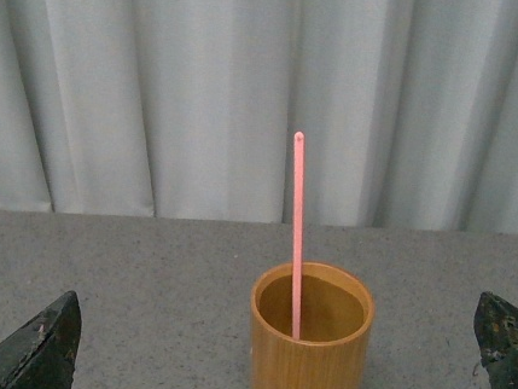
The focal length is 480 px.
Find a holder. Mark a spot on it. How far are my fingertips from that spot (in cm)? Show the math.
Where the fingertips would meet: pixel (266, 304), depth ≈ 10.0 cm
Holder: pixel (312, 365), depth ≈ 30.2 cm
Forward = object depth − fingertip depth = 30.2 − 10.0 = 20.2 cm
Right of the fingertips ≈ 4.5 cm
Down from the fingertips ≈ 8.4 cm
Total distance = √(forward² + right² + down²) = √(20.2² + 4.5² + 8.4²) = 22.3 cm
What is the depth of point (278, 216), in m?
0.644
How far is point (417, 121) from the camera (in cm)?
60.2
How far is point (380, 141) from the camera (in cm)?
59.4
